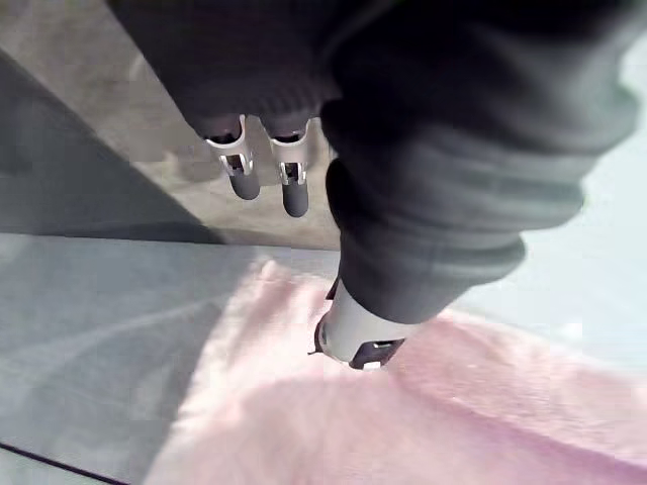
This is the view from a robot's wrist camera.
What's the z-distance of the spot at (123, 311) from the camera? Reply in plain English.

Looks like 28.2 cm.

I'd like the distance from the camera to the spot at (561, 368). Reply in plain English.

21.2 cm from the camera.

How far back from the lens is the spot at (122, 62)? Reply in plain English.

About 13.6 cm.

